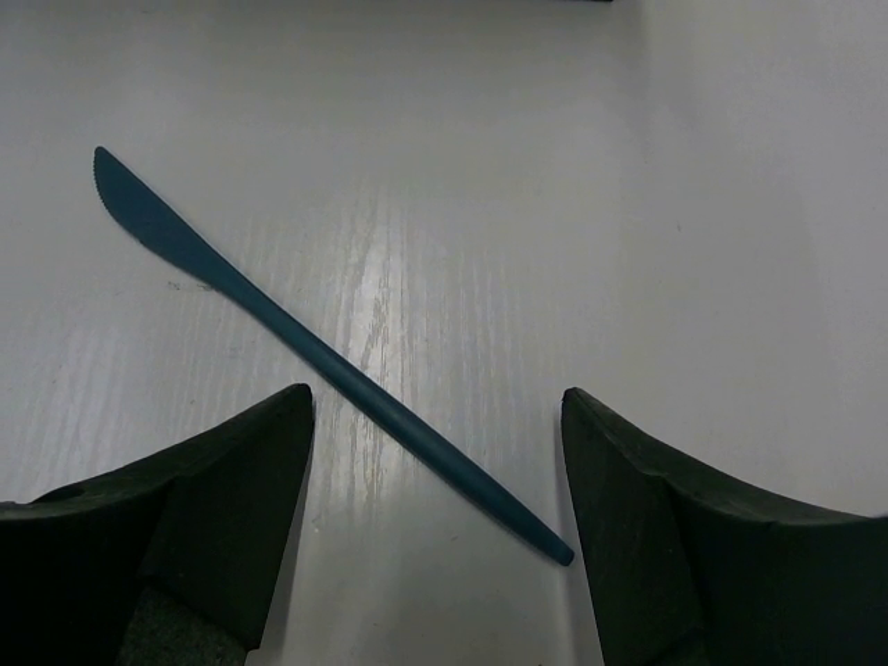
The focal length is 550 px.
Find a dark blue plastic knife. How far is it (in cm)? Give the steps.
Location: (136, 208)
Edge pixels: (93, 170), (545, 554)
Size in the image = sqrt((545 - 93)^2 + (554 - 170)^2) = 593 px
Physical size ≈ 17.2 cm
Distance = focal length * physical size / size in the image = 550 * 17.2 / 593 = 16.0 cm
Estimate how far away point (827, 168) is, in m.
0.189
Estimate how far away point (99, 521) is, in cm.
6.1
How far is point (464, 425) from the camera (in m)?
0.150
